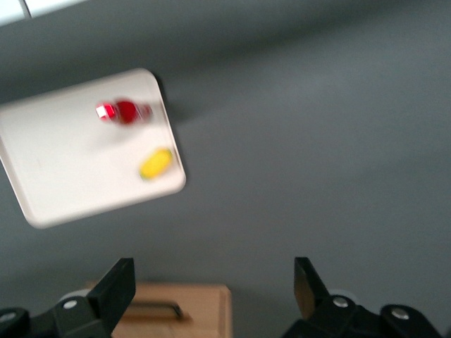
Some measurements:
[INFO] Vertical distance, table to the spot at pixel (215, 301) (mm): 90
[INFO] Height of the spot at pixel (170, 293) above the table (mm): 54
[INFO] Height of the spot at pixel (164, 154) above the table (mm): 24
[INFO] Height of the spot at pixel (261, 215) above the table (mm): 0
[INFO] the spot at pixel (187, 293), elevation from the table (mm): 56
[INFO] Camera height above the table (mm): 608
